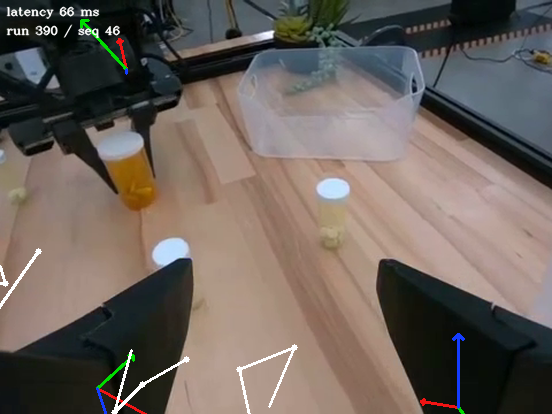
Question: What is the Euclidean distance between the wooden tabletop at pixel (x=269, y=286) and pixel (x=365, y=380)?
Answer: about 10.0 centimetres

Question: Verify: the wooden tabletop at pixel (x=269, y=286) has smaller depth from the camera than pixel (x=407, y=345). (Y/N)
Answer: N

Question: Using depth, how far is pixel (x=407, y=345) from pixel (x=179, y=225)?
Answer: about 30.8 centimetres

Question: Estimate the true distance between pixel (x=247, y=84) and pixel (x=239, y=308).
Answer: about 27.3 centimetres

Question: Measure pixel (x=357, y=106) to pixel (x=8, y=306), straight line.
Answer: about 46.8 centimetres

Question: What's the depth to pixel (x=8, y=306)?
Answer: about 31.0 centimetres

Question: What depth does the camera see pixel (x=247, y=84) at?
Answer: about 44.6 centimetres

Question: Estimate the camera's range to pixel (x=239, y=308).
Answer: about 29.4 centimetres

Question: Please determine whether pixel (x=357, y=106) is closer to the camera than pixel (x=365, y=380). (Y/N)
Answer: N

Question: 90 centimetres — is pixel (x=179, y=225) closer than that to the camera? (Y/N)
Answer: Y

